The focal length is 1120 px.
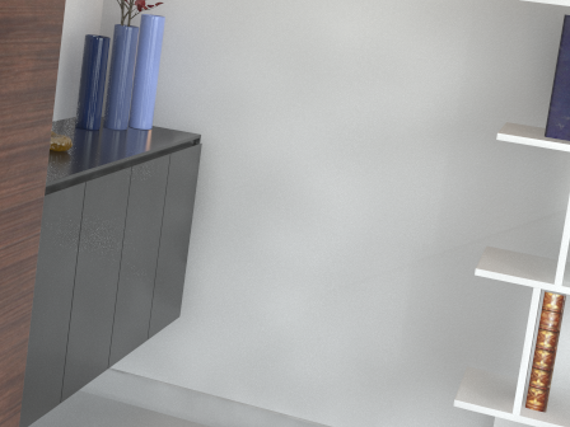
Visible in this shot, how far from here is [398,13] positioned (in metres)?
3.26

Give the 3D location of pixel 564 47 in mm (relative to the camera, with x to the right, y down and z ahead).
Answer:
(708, -427, 2937)

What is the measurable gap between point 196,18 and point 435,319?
45.1 inches

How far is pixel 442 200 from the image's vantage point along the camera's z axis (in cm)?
332

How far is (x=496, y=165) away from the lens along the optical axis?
3.26 meters

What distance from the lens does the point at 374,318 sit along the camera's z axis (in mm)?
3433

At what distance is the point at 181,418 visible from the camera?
365 centimetres

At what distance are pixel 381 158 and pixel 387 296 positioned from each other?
0.41 metres

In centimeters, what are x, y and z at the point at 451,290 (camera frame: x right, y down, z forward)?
(47, 22, 336)

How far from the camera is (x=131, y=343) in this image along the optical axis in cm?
318

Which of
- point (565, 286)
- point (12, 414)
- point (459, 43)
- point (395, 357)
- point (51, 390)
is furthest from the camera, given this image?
point (395, 357)

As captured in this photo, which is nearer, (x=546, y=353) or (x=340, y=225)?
(x=546, y=353)

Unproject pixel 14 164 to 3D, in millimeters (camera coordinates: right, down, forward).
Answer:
(-537, -95, 2197)

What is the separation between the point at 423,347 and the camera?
3.41 m

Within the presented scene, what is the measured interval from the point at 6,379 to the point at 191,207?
121cm

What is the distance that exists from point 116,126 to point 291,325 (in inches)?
32.1

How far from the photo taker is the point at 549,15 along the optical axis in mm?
3155

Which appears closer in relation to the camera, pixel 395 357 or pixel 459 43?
pixel 459 43

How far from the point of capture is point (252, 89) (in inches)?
134

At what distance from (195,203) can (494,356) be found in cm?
99

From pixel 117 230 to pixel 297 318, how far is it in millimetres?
798

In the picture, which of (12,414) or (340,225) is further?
(340,225)

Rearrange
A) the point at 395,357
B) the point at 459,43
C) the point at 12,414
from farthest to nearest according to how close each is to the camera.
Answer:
the point at 395,357, the point at 459,43, the point at 12,414
